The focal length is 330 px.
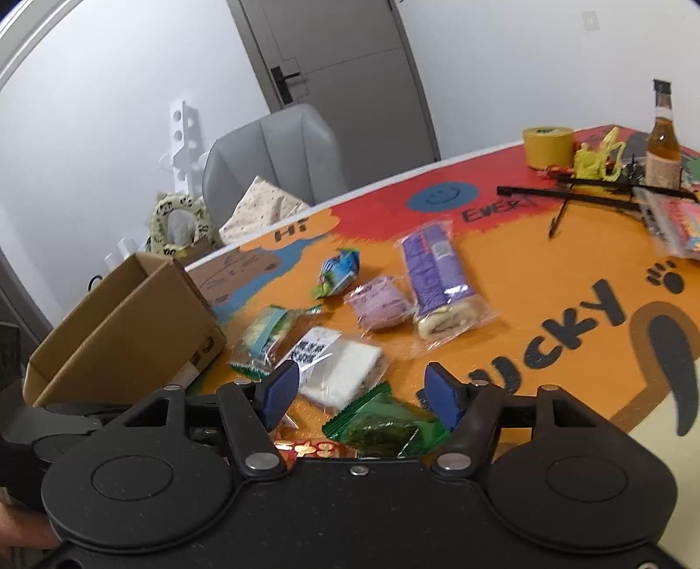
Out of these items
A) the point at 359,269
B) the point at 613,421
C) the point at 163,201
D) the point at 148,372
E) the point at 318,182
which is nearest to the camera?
the point at 613,421

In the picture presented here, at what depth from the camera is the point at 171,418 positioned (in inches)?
2.65

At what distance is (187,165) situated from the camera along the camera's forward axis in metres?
1.557

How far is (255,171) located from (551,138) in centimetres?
88.9

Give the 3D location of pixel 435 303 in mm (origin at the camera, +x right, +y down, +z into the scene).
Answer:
(53, 9, 221)

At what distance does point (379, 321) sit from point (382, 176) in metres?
1.863

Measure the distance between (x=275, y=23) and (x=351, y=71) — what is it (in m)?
0.532

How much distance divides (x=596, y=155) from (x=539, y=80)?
2.310 ft

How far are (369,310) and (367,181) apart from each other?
183.4 cm

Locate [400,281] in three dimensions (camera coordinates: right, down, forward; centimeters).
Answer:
(3.6, -0.7, 28.2)

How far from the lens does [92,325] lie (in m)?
0.288

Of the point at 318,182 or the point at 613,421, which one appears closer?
the point at 613,421

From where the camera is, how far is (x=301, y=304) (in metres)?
0.314

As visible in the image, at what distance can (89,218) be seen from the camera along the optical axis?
1611 mm

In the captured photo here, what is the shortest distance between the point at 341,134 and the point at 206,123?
79.8cm

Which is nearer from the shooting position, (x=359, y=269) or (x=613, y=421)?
(x=613, y=421)

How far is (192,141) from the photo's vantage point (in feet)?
5.147

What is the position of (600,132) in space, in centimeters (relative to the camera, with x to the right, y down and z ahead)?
(48.4, -31.5, 46.6)

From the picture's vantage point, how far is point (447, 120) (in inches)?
61.56

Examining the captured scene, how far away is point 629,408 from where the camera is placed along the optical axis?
0.131m

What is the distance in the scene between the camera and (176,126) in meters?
1.451

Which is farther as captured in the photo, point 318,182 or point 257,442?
point 318,182

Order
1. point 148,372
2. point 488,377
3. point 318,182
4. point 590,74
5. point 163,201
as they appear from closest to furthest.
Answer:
point 488,377 → point 148,372 → point 590,74 → point 318,182 → point 163,201
